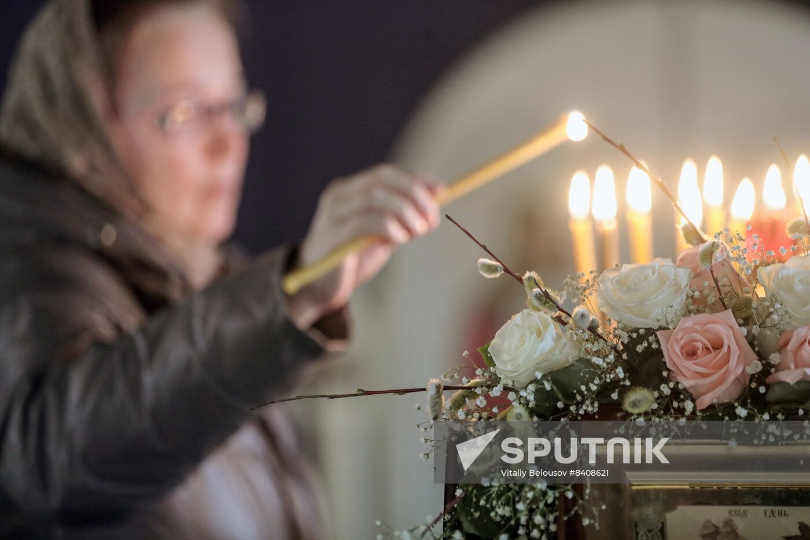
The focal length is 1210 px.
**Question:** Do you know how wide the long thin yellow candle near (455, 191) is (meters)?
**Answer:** 0.010 meters

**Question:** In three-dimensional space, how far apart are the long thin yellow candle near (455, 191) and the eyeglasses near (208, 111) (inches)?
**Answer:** 22.0 inches

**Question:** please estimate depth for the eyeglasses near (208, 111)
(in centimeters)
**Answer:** 135.1 centimeters

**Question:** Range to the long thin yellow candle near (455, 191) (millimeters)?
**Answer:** 868 millimeters

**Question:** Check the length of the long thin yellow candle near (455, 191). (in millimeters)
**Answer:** 235 millimeters

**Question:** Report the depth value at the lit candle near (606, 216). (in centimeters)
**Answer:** 83.2 centimeters

